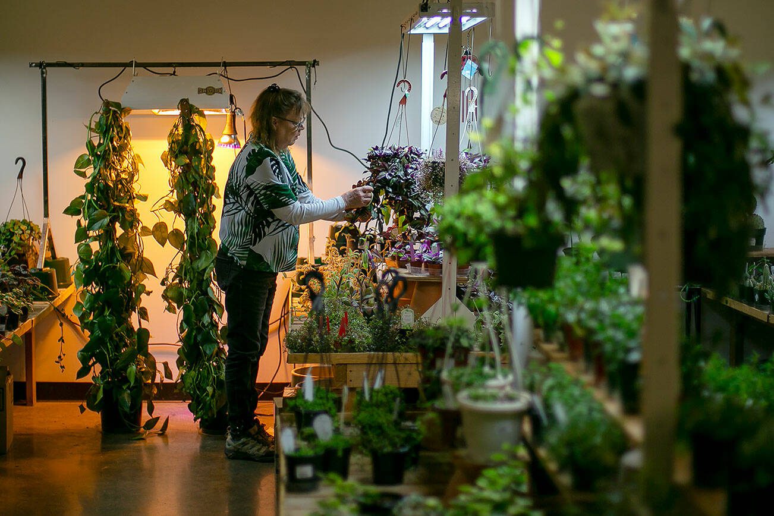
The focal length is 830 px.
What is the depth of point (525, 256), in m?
1.707
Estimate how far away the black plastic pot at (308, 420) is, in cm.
247.3
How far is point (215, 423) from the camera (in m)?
4.922
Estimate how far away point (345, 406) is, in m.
2.482
